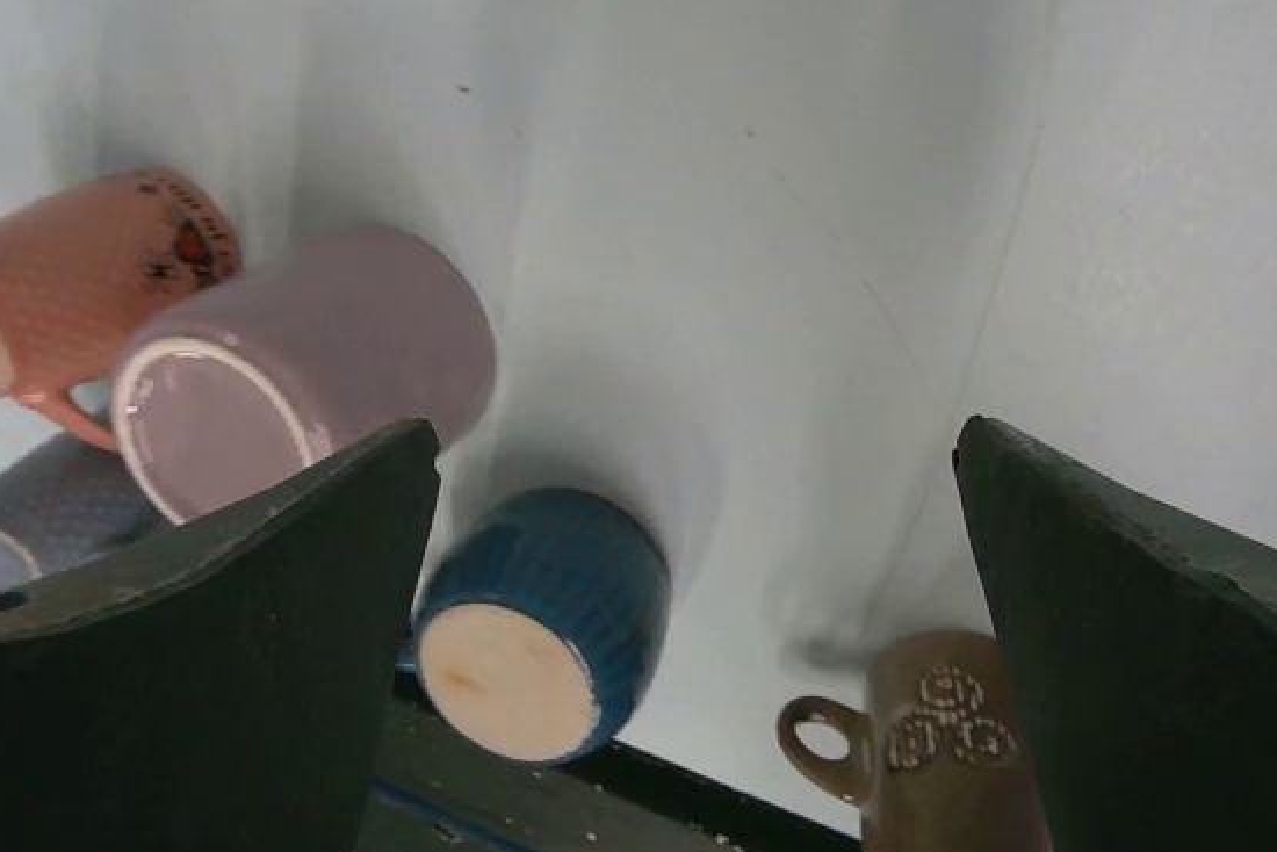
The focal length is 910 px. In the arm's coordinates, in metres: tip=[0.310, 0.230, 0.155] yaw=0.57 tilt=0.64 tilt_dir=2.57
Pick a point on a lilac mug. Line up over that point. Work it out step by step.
Lilac mug: at (358, 335)
Spot straight below the gripper: (836, 253)
Offset right in the picture ≈ -0.133 m
Offset up in the picture ≈ -0.020 m
Picture right, in the arm's axes = (cos(yaw), sin(yaw)) = (cos(0.57), sin(0.57)) = (0.842, 0.540)
Picture up, in the arm's axes = (-sin(yaw), cos(yaw)) = (-0.540, 0.842)
Move = offset right × picture right + offset up × picture up = -0.133 × (0.842, 0.540) + (-0.020) × (-0.540, 0.842) = (-0.101, -0.089) m
New position = tip + move = (0.310, 0.230) + (-0.101, -0.089) = (0.209, 0.141) m
Distance to move = √((-0.101)² + (-0.089)²) = 0.135 m
Lined up already (within 0.02 m)? 0.135 ≥ 0.02, so no
